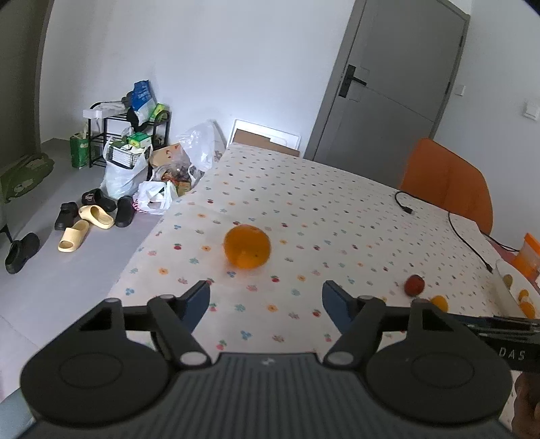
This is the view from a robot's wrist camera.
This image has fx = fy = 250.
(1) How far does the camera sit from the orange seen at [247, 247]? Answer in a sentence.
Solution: That's 20 cm.
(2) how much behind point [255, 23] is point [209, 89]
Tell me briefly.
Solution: Looks like 26 cm.
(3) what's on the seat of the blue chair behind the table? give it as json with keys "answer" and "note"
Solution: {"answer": null, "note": "the chair behind the table is orange-brown, not blue, and its seat is hidden by the table"}
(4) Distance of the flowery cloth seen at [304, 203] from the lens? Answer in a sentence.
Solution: The depth is 35 cm.
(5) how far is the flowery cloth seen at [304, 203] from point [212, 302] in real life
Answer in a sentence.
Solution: It comes to 21 cm.
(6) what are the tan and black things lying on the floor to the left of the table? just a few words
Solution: shoes and sandals
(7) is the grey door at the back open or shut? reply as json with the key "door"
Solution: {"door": "shut"}
